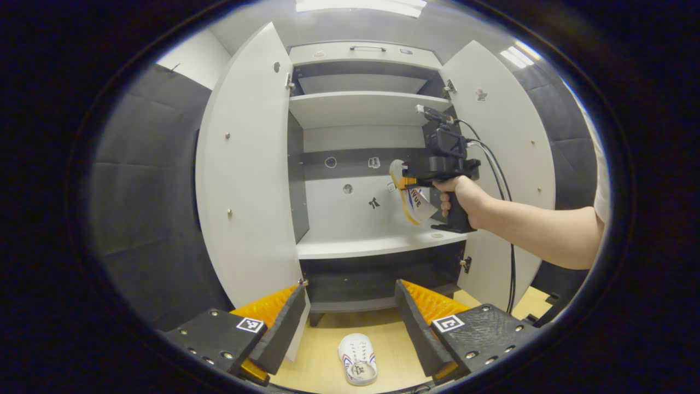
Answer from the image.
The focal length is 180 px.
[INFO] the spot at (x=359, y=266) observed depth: 25.5 inches.
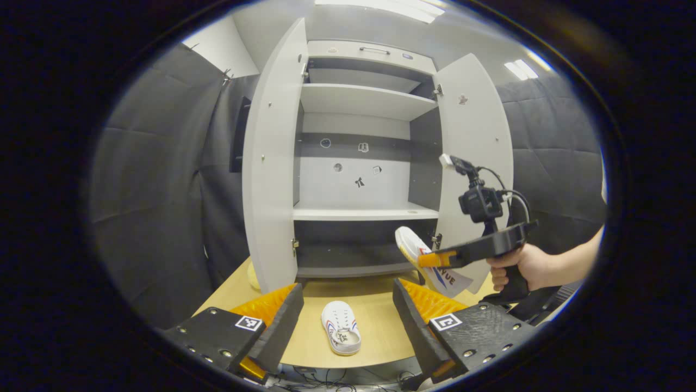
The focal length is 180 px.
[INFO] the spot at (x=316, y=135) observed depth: 27.5 inches.
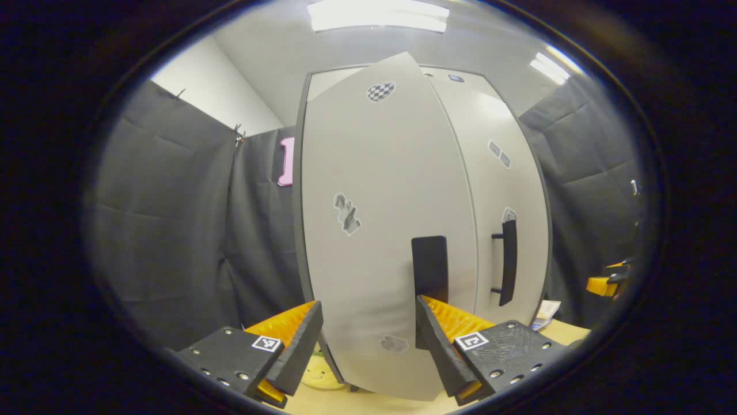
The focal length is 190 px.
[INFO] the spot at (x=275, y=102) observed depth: 81.0 inches.
